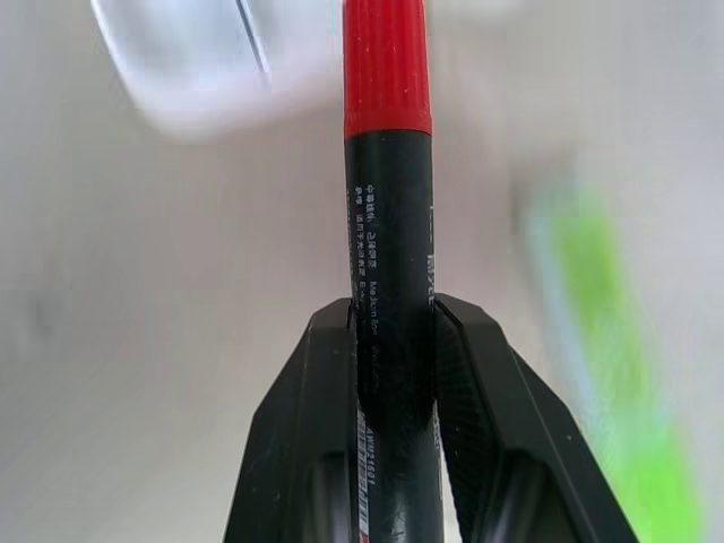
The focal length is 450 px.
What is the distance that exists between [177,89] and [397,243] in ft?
0.30

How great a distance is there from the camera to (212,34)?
131mm

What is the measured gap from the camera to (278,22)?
131mm

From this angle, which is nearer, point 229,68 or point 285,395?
point 285,395

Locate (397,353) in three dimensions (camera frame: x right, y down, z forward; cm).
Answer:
(0.8, 1.5, 8.4)

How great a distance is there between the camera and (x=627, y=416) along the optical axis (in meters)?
0.14

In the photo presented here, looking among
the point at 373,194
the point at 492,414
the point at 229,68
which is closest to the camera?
the point at 492,414

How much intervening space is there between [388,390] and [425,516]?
0.088 feet

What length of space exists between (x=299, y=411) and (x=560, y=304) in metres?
0.11

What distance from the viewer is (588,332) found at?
141 millimetres

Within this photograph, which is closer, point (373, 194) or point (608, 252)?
point (373, 194)

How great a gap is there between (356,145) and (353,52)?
1.8cm

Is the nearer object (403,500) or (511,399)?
(511,399)

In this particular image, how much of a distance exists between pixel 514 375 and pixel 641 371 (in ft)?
0.34

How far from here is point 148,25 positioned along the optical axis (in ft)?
0.43

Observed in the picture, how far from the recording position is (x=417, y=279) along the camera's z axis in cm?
8.5

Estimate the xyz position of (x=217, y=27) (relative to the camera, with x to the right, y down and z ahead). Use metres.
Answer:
(-0.041, -0.073, 0.131)

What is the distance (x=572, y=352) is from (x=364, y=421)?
0.09 meters

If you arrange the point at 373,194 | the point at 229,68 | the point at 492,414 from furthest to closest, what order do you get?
the point at 229,68 → the point at 373,194 → the point at 492,414

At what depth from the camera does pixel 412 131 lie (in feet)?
0.27

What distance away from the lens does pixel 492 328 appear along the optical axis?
76mm

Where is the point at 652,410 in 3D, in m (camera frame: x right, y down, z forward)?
(0.095, 0.044, 0.141)

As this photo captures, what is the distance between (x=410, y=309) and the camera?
0.275 ft
